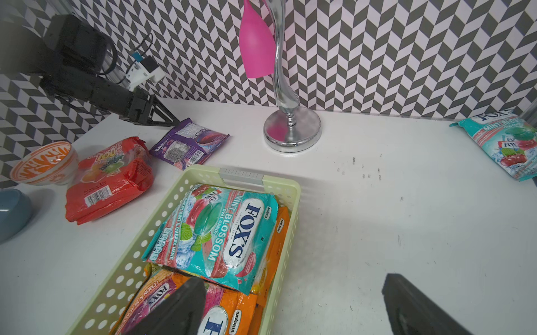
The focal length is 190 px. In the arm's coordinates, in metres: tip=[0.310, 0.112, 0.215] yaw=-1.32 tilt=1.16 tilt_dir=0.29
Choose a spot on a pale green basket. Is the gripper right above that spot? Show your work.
Pale green basket: pixel (116, 291)
Going straight down, the gripper lands at: (298, 319)
Offset right in the picture: about -0.238 m
Offset up in the picture: about 0.024 m
Picture right, in the arm's axes = (cos(yaw), sin(yaw)) = (cos(-1.32), sin(-1.32)) = (0.248, -0.969)
Picture up, in the arm's axes = (-sin(yaw), cos(yaw)) = (0.969, 0.248)
Move = offset right * picture right + offset up * picture up = -0.238 * (0.248, -0.969) + 0.024 * (0.969, 0.248) = (-0.036, 0.237) m
Goal = tip + move = (0.310, 0.112) + (-0.036, 0.237) = (0.274, 0.349) m
Length of the move = sqrt((-0.036)^2 + 0.237^2) = 0.240 m
Lined up (within 0.02 m)? 0.240 >= 0.02, so no
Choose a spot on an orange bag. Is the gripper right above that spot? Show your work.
Orange bag: pixel (267, 269)
Going straight down, the gripper lands at: (298, 319)
Offset right in the picture: about -0.039 m
Offset up in the picture: about 0.051 m
Picture right, in the arm's axes = (cos(yaw), sin(yaw)) = (cos(-1.32), sin(-1.32)) = (0.248, -0.969)
Picture up, in the arm's axes = (-sin(yaw), cos(yaw)) = (0.969, 0.248)
Move = offset right * picture right + offset up * picture up = -0.039 * (0.248, -0.969) + 0.051 * (0.969, 0.248) = (0.040, 0.050) m
Goal = tip + move = (0.310, 0.112) + (0.040, 0.050) = (0.350, 0.162) m
Length of the move = sqrt(0.040^2 + 0.050^2) = 0.064 m
Lined up (within 0.02 m)? 0.064 >= 0.02, so no
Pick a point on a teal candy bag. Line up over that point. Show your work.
Teal candy bag: pixel (211, 240)
Going straight down, the gripper lands at: (298, 319)
Offset right in the picture: about -0.114 m
Offset up in the picture: about 0.078 m
Picture right, in the arm's axes = (cos(yaw), sin(yaw)) = (cos(-1.32), sin(-1.32)) = (0.248, -0.969)
Picture up, in the arm's axes = (-sin(yaw), cos(yaw)) = (0.969, 0.248)
Move = offset right * picture right + offset up * picture up = -0.114 * (0.248, -0.969) + 0.078 * (0.969, 0.248) = (0.047, 0.130) m
Goal = tip + move = (0.310, 0.112) + (0.047, 0.130) = (0.357, 0.242) m
Length of the move = sqrt(0.047^2 + 0.130^2) = 0.138 m
Lined up to begin with (within 0.02 m)? 0.138 >= 0.02, so no
